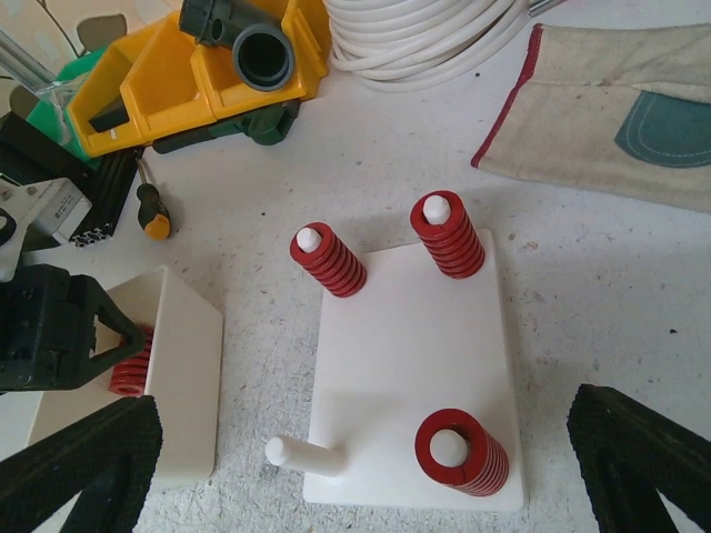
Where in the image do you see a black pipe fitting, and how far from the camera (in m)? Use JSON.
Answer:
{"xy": [262, 50], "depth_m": 0.411}

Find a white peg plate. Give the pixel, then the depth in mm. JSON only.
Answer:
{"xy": [411, 366], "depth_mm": 253}

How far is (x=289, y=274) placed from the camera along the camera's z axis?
35.2 centimetres

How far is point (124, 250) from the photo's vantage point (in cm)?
48.2

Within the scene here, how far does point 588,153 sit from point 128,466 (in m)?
0.294

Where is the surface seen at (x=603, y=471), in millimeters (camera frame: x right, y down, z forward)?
(49, 40, 83)

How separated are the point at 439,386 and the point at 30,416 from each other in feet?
1.325

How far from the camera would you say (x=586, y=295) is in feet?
0.793

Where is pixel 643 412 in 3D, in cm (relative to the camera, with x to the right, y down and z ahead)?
(5.1, 2.6, 7.5)

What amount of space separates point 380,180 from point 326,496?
0.773 ft

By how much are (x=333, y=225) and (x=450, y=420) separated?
0.212m

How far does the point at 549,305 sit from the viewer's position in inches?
9.80

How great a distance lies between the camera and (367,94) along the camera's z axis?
0.424m

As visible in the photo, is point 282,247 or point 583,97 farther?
point 282,247

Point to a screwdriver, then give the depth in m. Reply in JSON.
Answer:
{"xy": [150, 207], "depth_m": 0.453}

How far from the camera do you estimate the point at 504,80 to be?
35.2cm

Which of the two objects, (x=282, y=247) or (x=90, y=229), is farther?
(x=90, y=229)

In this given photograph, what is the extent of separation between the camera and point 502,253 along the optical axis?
0.912 feet

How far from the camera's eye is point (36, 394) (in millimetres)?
422

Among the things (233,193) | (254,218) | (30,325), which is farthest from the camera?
(233,193)

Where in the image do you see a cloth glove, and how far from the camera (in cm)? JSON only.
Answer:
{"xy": [622, 111], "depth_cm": 27.6}
